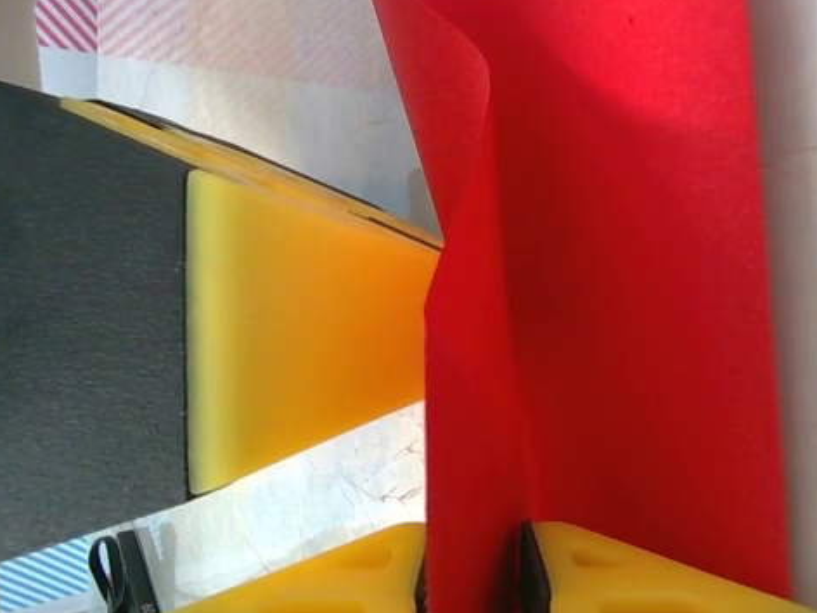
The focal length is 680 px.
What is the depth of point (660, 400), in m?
0.083
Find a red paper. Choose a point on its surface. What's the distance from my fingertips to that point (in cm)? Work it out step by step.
Where the fingertips would meet: at (482, 555), depth ≈ 9.3 cm
Red paper: at (570, 58), depth ≈ 9.1 cm
Forward = object depth - fingertip depth = 9.1 - 9.3 = -0.2 cm
Right of the fingertips ≈ 1.2 cm
Down from the fingertips ≈ -6.7 cm
Total distance = sqrt(forward^2 + right^2 + down^2) = sqrt((-0.2)^2 + 1.2^2 + (-6.7)^2) = 6.8 cm
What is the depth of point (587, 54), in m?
0.089
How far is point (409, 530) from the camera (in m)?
0.084
